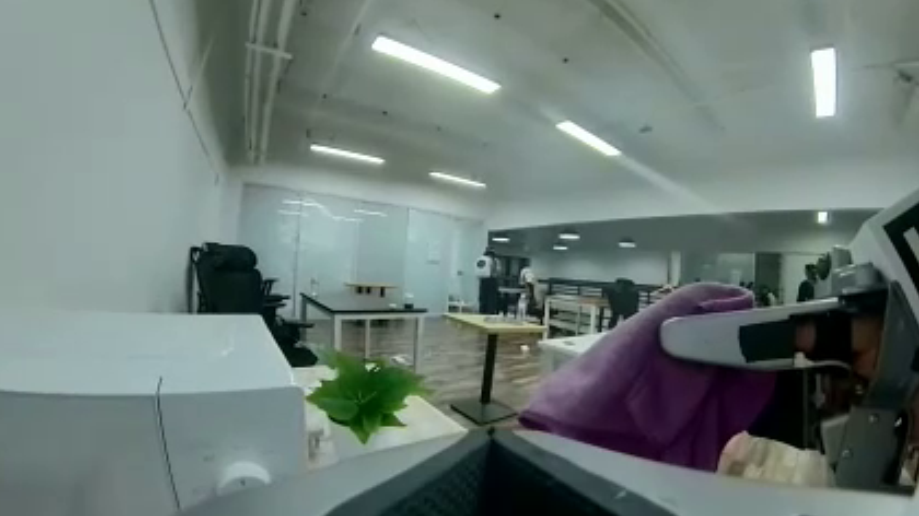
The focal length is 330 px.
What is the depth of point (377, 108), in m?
4.783
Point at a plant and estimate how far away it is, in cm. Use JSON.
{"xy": [366, 392], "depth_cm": 47.3}
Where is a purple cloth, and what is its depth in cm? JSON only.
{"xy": [655, 388], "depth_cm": 17.3}
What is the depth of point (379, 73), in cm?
388.6
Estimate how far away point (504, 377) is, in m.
3.309
